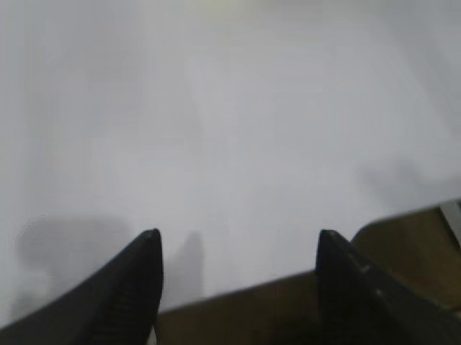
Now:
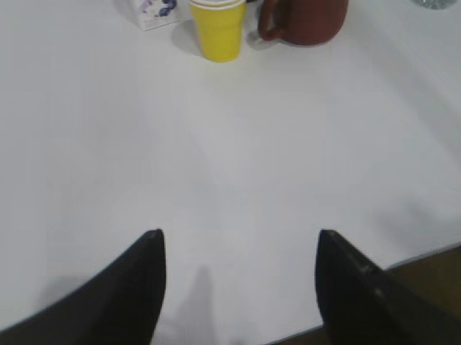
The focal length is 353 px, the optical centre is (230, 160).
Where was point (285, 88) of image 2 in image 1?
[288, 32]
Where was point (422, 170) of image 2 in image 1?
[416, 128]
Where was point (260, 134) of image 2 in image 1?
[258, 79]
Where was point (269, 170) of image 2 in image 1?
[264, 117]
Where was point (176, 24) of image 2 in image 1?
out of view
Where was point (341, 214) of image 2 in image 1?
[331, 166]
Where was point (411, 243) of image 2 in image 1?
[396, 198]
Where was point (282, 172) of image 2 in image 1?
[277, 121]
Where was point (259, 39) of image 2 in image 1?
out of view
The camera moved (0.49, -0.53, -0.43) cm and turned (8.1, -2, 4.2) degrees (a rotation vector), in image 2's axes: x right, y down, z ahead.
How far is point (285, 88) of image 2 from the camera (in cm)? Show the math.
Same point in image 1: (288, 32)
Lens distortion: small
With the camera's turn undone = (288, 32) rotated by (-8.1, 2, -4.2) degrees = (291, 81)
Disparity in y = 81 - 88 = -7 px, too small to triangulate
Depth by eye ≈ 39.9 cm
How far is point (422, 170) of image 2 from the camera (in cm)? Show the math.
Same point in image 1: (416, 128)
Lens distortion: small
With the camera's turn undone = (416, 128) rotated by (-8.1, 2, -4.2) degrees = (430, 164)
Disparity in x = 430 - 422 = 8 px, too small to triangulate
Depth by eye ≈ 33.0 cm
